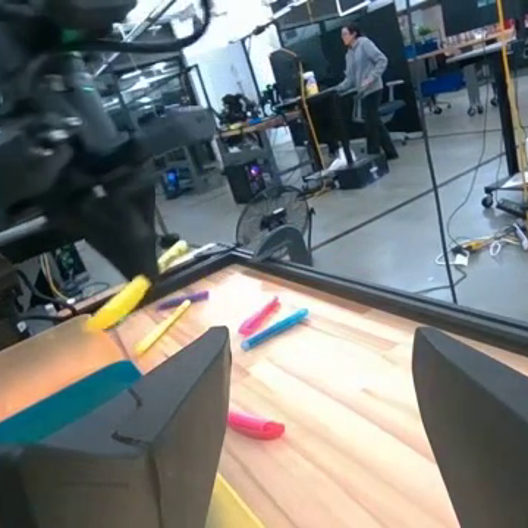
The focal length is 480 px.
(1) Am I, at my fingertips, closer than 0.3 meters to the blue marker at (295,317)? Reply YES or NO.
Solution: NO
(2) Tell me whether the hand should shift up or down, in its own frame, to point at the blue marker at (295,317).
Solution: down
